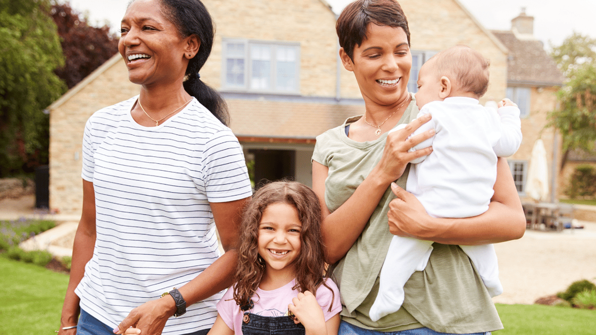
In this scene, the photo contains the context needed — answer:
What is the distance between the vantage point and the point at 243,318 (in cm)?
176

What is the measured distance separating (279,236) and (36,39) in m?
14.3

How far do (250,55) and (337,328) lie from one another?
1260 cm

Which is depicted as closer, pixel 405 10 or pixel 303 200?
pixel 303 200

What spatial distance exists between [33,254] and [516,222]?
9052mm

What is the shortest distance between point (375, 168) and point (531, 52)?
22.9 meters

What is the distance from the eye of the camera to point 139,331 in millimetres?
1586

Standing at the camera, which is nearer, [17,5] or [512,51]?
[17,5]

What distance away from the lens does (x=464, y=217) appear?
1405 mm

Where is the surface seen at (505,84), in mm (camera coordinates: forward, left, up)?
(14766, -6795, 2706)

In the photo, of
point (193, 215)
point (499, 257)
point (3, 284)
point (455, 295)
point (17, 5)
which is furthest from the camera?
point (17, 5)

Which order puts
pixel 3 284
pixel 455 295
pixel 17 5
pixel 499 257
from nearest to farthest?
pixel 455 295
pixel 3 284
pixel 499 257
pixel 17 5

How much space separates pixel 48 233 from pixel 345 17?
11.1 m

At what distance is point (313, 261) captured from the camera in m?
1.73

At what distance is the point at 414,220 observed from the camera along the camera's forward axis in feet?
4.50

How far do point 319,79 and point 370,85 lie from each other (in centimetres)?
1239

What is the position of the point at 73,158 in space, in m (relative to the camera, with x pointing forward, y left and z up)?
(13.88, 6.90, 0.27)

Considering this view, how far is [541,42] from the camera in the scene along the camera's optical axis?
22.4 metres

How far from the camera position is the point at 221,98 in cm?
215

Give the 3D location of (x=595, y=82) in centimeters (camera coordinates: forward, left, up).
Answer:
(1253, -825, 237)

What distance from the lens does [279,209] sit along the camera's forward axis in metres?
1.83

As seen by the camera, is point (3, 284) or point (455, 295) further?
point (3, 284)

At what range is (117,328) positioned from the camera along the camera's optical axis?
1.63 meters
